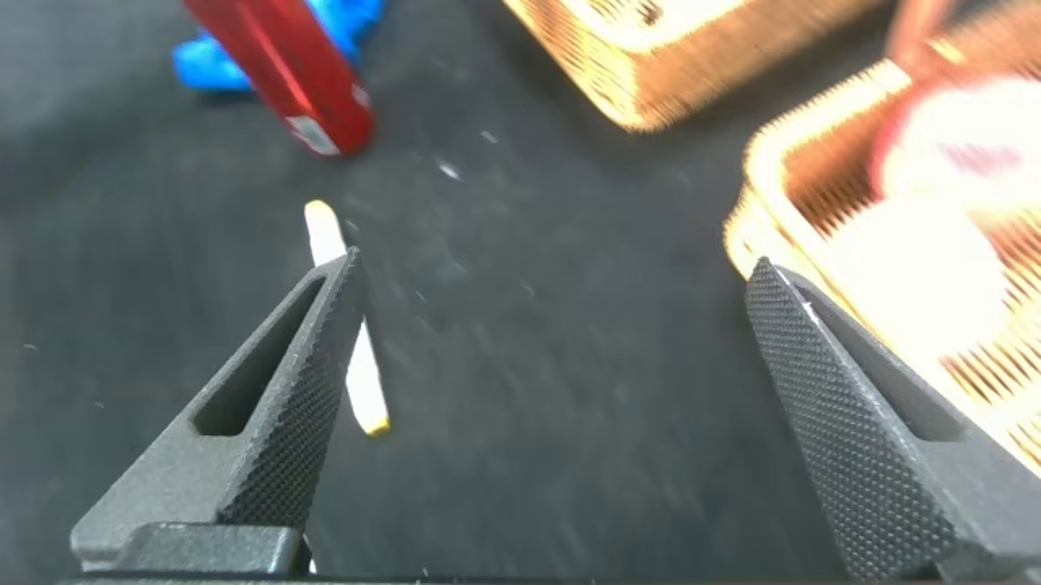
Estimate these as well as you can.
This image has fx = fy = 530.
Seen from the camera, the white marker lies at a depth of 33.3 centimeters.
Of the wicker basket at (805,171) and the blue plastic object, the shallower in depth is the wicker basket.
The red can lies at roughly 29.3 centimeters from the camera.
